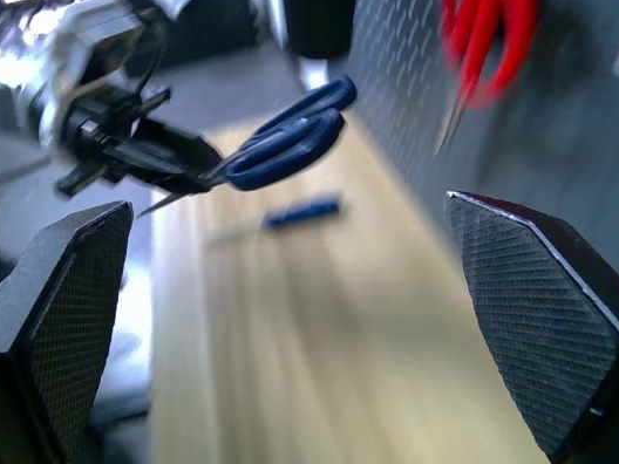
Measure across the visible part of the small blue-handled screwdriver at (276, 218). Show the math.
Physical span: about 13.6 cm
Edges: (218, 233), (340, 202)
Apparent span = sqrt((340 - 218)^2 + (233 - 202)^2) = 126 px
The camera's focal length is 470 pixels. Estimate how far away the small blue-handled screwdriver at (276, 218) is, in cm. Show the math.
Depth = focal length * physical span / apparent span = 470 * 13.6 / 126 = 50.7 cm
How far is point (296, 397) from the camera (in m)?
0.34
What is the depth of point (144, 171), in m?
0.30
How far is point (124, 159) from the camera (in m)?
0.30
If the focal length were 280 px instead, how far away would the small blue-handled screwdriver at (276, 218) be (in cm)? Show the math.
Depth = focal length * physical span / apparent span = 280 * 13.6 / 126 = 30.2 cm
